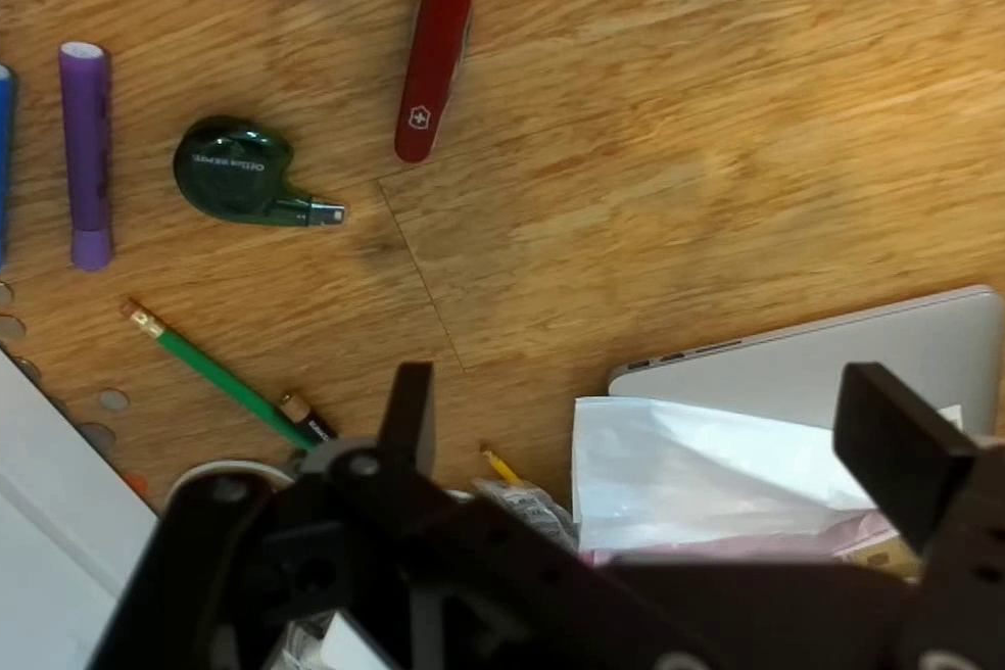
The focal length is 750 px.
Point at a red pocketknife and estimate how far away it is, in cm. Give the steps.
Location: (432, 66)
Edge pixels: (409, 48), (460, 57)
Size in pixels = √((460 − 409)² + (57 − 48)²) = 52 px
Physical size ≈ 2.2 cm
Depth = focal length × physical size / size in pixels = 750 × 2.2 / 52 = 31.7 cm
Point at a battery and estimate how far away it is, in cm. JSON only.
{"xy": [307, 419], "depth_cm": 46.3}
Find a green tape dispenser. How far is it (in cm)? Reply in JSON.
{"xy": [236, 170], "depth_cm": 35.4}
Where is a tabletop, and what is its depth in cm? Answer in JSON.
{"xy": [757, 158], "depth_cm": 36.5}
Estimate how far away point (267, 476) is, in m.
0.508
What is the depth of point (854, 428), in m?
0.153
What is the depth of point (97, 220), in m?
0.382
